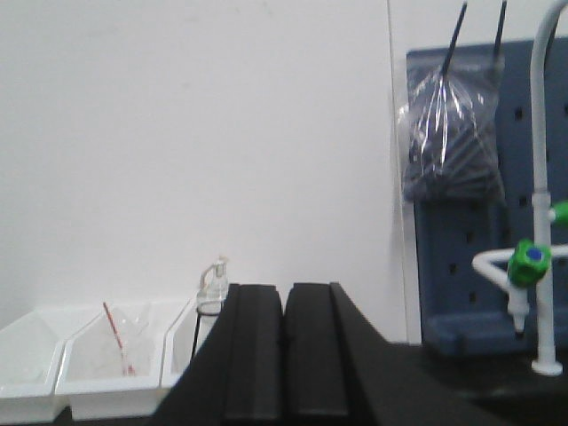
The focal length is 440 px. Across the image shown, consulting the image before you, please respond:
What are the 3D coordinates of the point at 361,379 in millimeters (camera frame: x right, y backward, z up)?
(13, -75, -31)

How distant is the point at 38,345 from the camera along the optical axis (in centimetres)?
84.9

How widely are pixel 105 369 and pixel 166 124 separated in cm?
45.4

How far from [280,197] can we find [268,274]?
157 millimetres

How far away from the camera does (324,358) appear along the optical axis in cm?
8.7

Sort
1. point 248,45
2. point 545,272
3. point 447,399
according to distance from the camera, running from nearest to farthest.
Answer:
point 447,399 → point 545,272 → point 248,45

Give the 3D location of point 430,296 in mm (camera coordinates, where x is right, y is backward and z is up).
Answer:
(282, -844, -185)

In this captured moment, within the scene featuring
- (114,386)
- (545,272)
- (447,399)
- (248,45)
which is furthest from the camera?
(248,45)

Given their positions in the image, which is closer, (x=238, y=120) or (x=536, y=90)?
(x=536, y=90)

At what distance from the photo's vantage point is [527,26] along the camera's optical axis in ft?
2.80

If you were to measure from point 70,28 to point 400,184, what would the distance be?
70.1 cm

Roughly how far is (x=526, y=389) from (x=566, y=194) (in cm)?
37.9

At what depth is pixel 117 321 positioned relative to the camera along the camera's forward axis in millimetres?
830

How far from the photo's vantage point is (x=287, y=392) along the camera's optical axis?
7.7 centimetres

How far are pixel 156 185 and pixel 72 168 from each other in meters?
0.17

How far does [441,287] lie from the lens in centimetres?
84.3

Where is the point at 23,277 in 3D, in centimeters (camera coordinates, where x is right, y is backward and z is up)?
(-51.3, -87.9, -15.3)

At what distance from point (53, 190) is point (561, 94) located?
98.2 cm

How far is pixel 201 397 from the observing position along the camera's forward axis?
0.236 feet

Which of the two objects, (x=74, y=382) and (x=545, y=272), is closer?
(x=545, y=272)

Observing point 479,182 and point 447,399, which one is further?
point 479,182

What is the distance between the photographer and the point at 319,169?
86.3 cm

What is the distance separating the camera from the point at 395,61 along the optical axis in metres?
0.85
